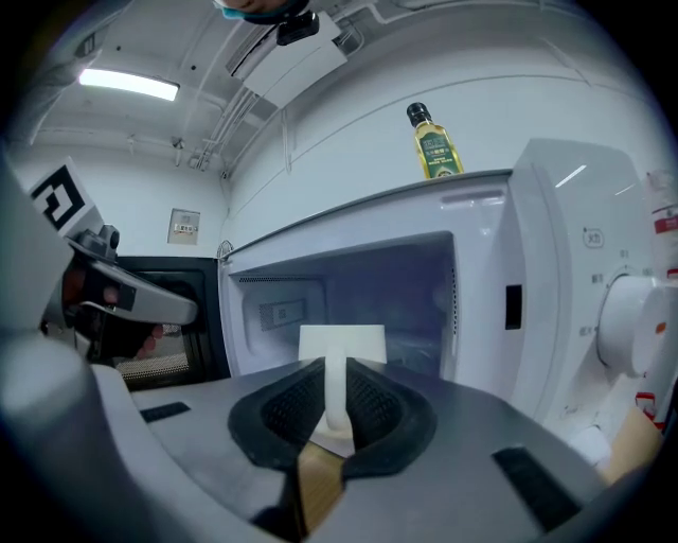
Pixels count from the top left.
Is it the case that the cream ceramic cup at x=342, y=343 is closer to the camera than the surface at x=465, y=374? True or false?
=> false
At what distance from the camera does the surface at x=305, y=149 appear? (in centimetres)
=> ~116.4 centimetres
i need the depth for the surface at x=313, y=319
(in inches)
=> ~15.9 inches
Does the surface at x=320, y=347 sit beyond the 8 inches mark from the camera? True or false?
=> false
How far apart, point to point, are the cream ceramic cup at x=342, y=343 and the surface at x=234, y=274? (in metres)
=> ~0.192 metres
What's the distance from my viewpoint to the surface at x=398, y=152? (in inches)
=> ~28.6 inches
